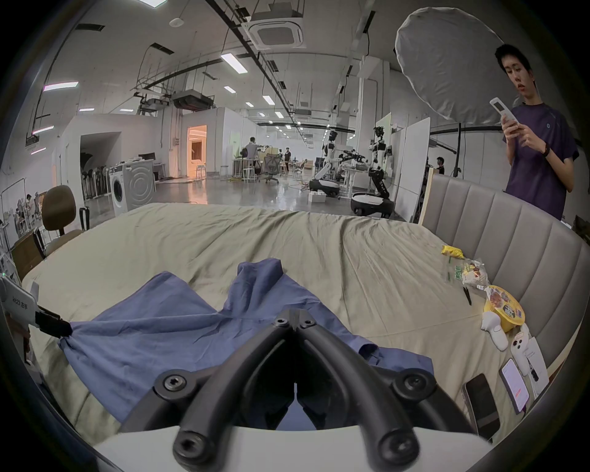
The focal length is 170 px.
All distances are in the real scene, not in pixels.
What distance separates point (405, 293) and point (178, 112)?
8939mm

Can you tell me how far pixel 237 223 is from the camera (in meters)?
0.733

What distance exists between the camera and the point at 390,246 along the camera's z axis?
638 millimetres

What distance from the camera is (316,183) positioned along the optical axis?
382.3 cm

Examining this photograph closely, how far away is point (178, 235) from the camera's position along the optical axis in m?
0.580

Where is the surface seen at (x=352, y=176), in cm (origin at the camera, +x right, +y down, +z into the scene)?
(144.2, -152.0, 413.7)

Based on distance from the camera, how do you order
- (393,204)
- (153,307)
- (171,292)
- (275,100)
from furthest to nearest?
(275,100)
(393,204)
(171,292)
(153,307)

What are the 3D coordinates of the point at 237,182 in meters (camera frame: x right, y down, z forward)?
(-1.903, -1.775, 5.351)

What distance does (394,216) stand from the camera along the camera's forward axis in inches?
111.79

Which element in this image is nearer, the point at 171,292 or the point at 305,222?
the point at 171,292

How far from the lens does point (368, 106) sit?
14.618 ft

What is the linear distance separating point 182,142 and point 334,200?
692.5 cm

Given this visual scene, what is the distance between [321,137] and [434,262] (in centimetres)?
704.8

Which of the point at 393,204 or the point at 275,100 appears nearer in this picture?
the point at 393,204

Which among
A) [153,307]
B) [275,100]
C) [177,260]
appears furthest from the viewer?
[275,100]

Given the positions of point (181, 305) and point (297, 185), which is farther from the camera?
point (297, 185)

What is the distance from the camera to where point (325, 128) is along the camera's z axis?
617.6 centimetres

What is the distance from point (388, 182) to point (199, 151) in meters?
7.288

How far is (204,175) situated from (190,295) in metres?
7.070

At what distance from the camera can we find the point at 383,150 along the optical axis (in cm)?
220.2

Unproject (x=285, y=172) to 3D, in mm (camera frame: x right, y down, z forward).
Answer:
(-384, -2432, 6348)

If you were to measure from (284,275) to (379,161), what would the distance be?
2.588m

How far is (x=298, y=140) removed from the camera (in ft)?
20.960
